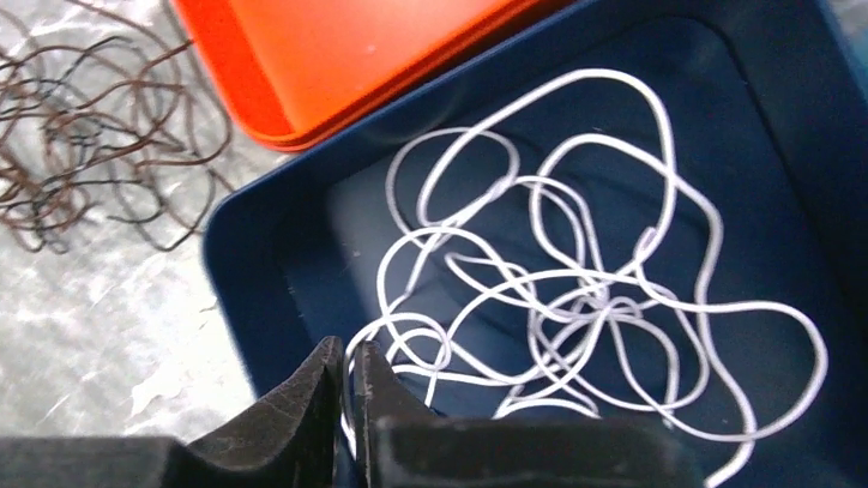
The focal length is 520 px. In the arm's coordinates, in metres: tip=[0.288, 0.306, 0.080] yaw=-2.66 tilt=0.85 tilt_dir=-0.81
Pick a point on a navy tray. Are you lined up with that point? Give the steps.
Navy tray: at (260, 252)
Going straight down, the gripper lands at: (404, 321)
Gap right in the picture ≈ -0.058 m
Gap up in the picture ≈ 0.028 m
Picture right, in the arm's axes = (cos(yaw), sin(yaw)) = (cos(-2.66), sin(-2.66)) = (-0.886, -0.463)
Picture up, in the arm's axes = (-sin(yaw), cos(yaw)) = (0.463, -0.886)
Move = gap right × picture right + gap up × picture up = -0.058 × (-0.886, -0.463) + 0.028 × (0.463, -0.886) = (0.064, 0.002) m
New position = tip + move = (0.288, 0.306) + (0.064, 0.002) = (0.352, 0.308) m
Length of the move = √(0.064² + 0.002²) = 0.064 m
Lined up (within 0.02 m)? 0.064 ≥ 0.02, so no
